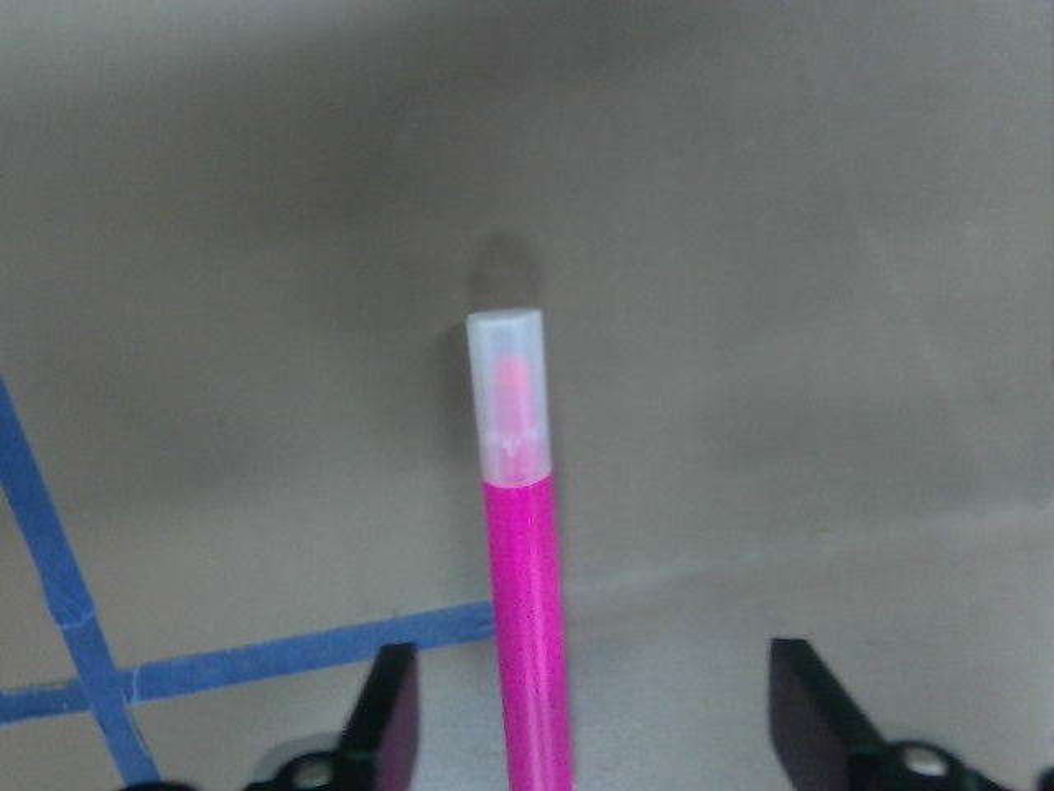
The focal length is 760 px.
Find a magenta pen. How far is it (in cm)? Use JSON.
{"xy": [506, 346], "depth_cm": 16.7}
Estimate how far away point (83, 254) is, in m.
0.168
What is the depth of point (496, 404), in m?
0.168
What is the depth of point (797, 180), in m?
0.165
